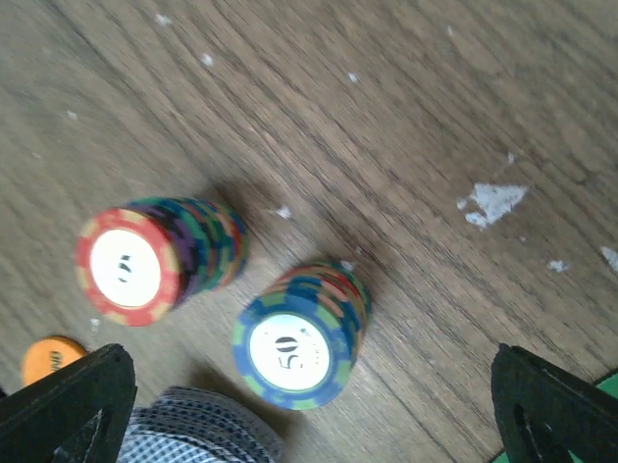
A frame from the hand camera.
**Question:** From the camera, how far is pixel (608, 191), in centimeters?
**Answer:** ~12.4 cm

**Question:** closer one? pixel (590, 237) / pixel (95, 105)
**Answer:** pixel (590, 237)

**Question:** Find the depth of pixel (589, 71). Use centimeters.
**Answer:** ~12.0 cm

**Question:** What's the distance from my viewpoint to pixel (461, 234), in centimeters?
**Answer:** ~13.8 cm

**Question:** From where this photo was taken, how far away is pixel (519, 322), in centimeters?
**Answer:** ~13.7 cm

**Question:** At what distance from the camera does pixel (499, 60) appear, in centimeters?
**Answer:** ~12.6 cm

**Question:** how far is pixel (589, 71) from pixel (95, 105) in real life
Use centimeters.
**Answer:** ~19.1 cm

